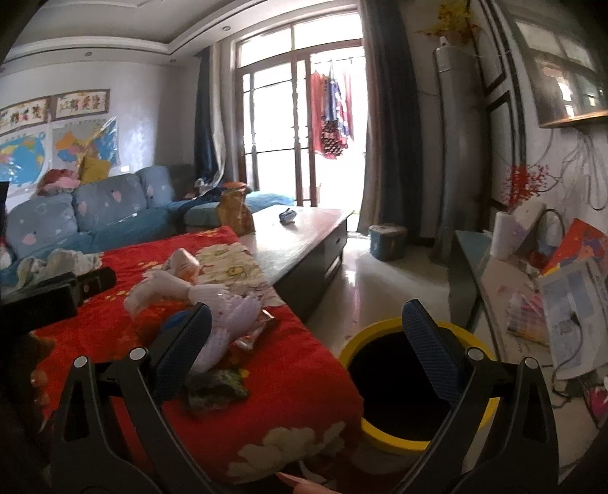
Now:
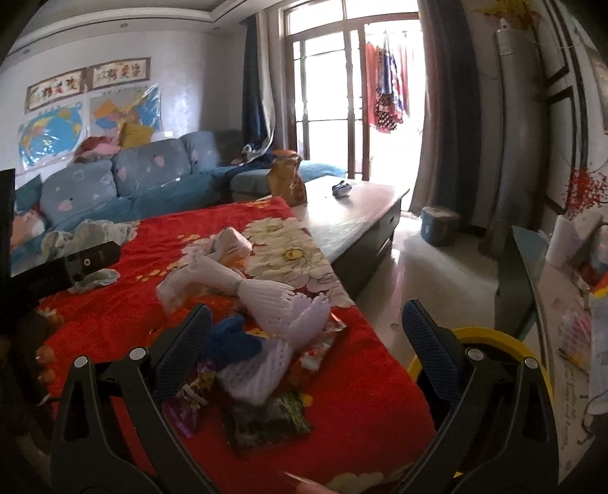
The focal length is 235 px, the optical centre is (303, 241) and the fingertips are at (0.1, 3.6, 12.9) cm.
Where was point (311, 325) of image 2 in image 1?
[244, 316]
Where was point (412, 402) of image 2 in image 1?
[332, 371]
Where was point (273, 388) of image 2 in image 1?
[215, 362]
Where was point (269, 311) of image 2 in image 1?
[211, 307]
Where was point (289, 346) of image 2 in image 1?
[227, 332]
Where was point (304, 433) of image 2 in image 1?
[242, 396]
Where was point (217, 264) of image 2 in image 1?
[172, 276]
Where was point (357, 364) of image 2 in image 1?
[285, 345]
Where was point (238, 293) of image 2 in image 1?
[188, 296]
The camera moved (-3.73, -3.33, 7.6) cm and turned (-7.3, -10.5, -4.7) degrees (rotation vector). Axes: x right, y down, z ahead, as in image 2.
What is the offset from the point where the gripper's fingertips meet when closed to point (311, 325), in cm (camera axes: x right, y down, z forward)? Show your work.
In image 1: (244, 316)
Lens distortion: small
Without the rotation = (244, 316) rotated by (7.3, 10.5, 4.7) degrees = (285, 279)
Parallax in y = 279 - 325 = -46 px
Pixels from centre = 279 - 241 = 38 px
Depth = (focal length × move down - pixels from centre × move ahead) / parallax = (235 × (-3.33) - 38 × 7.6) / (-46) = (-782.55 - 288.8) / (-46) = -1071.35 / (-46) = 23.3 cm
Right of the camera ≈ 0.8 cm
Down from the camera ≈ 8.7 cm
Offset = (right, down, depth) - fingertips = (0.8, 8.7, 23.3) - (0.1, 3.6, 12.9) = (0.7, 5.1, 10.4) cm
Would the fingertips close on that exact spot? no
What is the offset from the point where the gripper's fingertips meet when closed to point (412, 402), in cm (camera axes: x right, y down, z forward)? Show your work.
In image 1: (332, 371)
Lens distortion: too large to triangulate
Depth ≈ 16.5 cm
Right of the camera ≈ 10.2 cm
Down from the camera ≈ 15.1 cm
Offset = (right, down, depth) - fingertips = (10.2, 15.1, 16.5) - (0.1, 3.6, 12.9) = (10.1, 11.5, 3.6) cm
Would the fingertips close on that exact spot? no
